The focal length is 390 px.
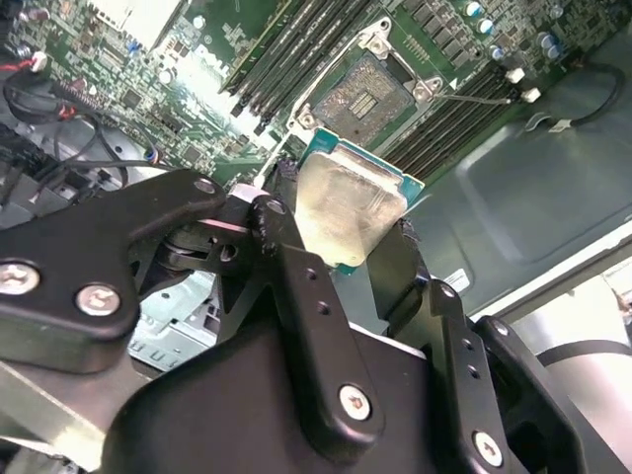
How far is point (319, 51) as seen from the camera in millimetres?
270

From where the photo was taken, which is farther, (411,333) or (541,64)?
(541,64)

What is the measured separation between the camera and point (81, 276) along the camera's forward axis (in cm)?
6.2

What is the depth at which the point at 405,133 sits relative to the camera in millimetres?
304

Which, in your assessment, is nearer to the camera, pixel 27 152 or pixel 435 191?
pixel 27 152

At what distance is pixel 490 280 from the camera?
0.23 m

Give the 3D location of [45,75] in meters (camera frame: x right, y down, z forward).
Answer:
(-0.196, -0.117, 0.283)

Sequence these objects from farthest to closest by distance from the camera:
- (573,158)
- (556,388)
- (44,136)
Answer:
(44,136)
(573,158)
(556,388)

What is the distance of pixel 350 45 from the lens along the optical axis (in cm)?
26.7

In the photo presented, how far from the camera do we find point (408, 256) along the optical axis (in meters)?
0.14

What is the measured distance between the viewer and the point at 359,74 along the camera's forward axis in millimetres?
277

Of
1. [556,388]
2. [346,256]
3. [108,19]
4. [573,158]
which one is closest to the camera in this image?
[556,388]

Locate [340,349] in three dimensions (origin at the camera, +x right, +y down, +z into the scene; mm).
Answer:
(5, 21, 71)

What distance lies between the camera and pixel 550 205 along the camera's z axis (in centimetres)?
22.6

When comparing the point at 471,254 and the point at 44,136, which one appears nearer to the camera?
the point at 471,254

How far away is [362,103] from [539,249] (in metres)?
0.16

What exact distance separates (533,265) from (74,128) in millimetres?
342

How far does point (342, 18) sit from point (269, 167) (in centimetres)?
12.3

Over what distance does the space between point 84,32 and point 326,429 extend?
31.0cm

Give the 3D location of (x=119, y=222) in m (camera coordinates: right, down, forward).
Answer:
(-0.039, -0.003, 0.078)

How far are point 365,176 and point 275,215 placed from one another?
44mm

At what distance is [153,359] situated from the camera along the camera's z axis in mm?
342

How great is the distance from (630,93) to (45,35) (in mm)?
376
